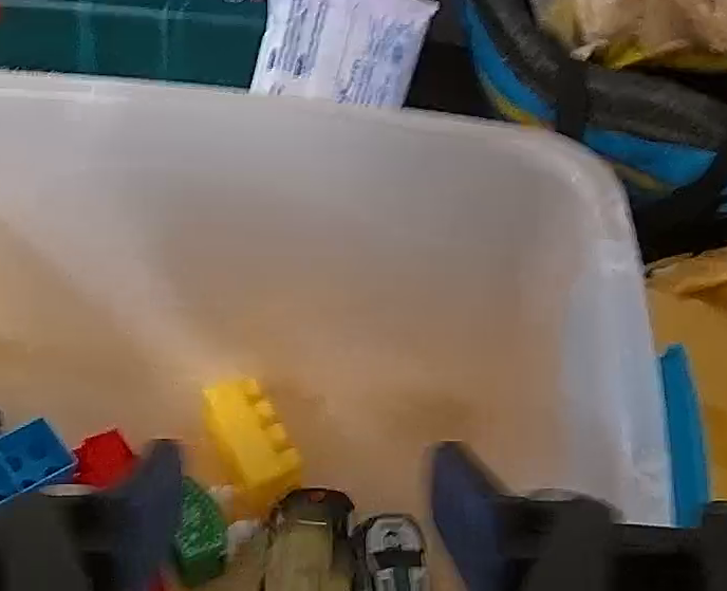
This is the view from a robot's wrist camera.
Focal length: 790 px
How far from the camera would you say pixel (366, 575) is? 0.260 m
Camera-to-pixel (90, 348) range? 0.317 m
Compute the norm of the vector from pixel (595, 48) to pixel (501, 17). 0.050 m
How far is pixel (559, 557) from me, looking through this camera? 0.081 m
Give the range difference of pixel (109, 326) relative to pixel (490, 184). 0.069 m
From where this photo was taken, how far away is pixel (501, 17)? 0.366 m
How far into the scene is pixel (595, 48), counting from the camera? 0.349 m
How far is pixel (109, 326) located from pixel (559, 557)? 0.259 m
